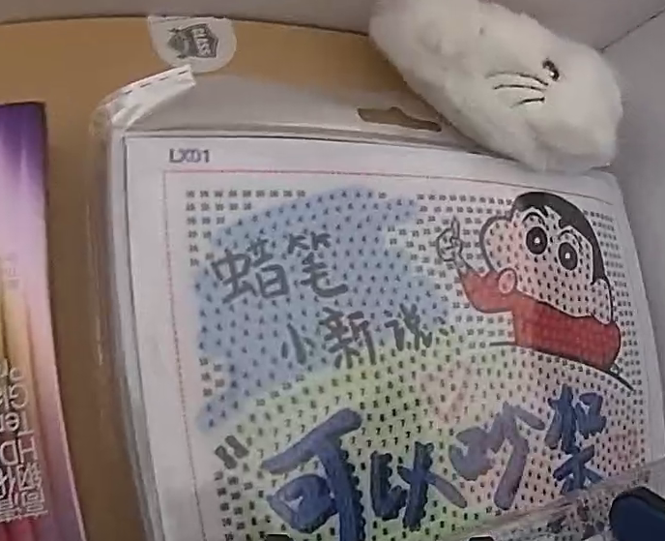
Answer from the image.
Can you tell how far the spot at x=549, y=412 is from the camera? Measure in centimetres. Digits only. 16.8
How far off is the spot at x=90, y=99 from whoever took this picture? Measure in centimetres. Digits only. 16.0
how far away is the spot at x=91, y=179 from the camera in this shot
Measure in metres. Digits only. 0.149
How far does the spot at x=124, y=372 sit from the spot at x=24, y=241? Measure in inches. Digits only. 1.6
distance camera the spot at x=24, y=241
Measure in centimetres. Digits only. 12.7
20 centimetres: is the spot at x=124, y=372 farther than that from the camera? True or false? False
